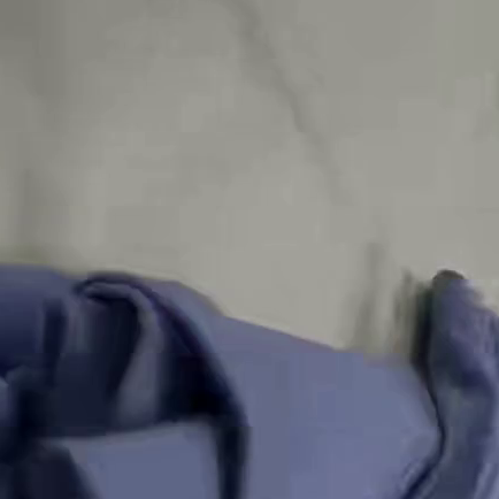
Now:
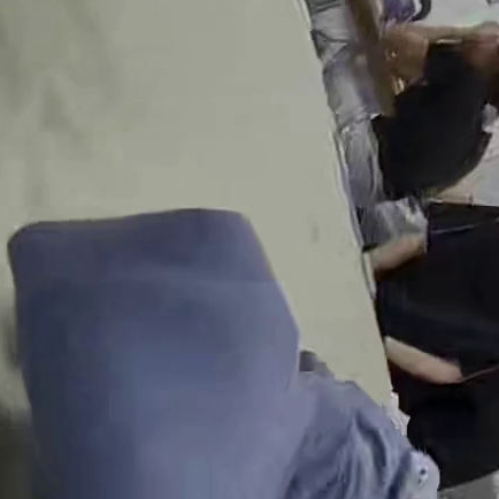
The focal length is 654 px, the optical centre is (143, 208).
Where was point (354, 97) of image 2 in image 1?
out of view
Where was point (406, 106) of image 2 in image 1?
out of view
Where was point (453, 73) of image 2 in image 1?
out of view
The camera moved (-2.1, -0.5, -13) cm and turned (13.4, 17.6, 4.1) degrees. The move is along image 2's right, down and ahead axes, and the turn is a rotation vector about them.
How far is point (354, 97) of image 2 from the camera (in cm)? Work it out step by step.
Same point in image 1: out of view, so can't triangulate
Depth by eye ≈ 186.3 cm
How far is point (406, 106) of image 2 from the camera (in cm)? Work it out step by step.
Same point in image 1: out of view, so can't triangulate
Depth by eye ≈ 173.9 cm
